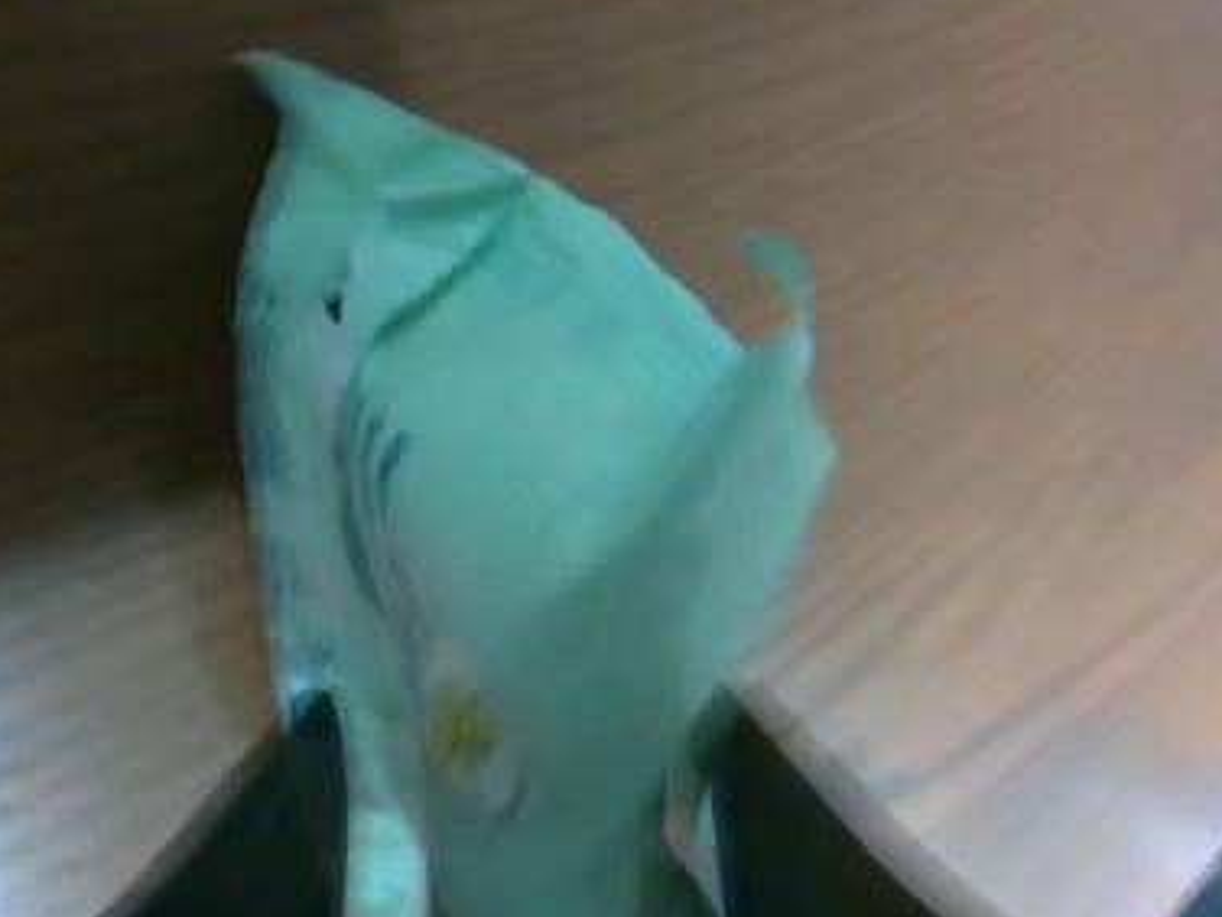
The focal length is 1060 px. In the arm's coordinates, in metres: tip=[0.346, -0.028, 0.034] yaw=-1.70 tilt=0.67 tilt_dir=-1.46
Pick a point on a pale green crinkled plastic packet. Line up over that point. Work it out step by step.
Pale green crinkled plastic packet: at (537, 460)
Where the gripper would land: (491, 772)
Offset right in the image ≈ 0.010 m
Offset up in the image ≈ 0.025 m
Image right, in the arm's axes = (cos(yaw), sin(yaw)) = (cos(-1.70), sin(-1.70)) = (-0.129, -0.992)
Image up, in the arm's axes = (-sin(yaw), cos(yaw)) = (0.992, -0.129)
Move = offset right × image right + offset up × image up = 0.010 × (-0.129, -0.992) + 0.025 × (0.992, -0.129) = (0.024, -0.013) m
New position = tip + move = (0.346, -0.028) + (0.024, -0.013) = (0.370, -0.041) m
Length of the move = √(0.024² + (-0.013)²) = 0.027 m
Lined up to begin with (within 0.02 m)? 0.027 ≥ 0.02, so no
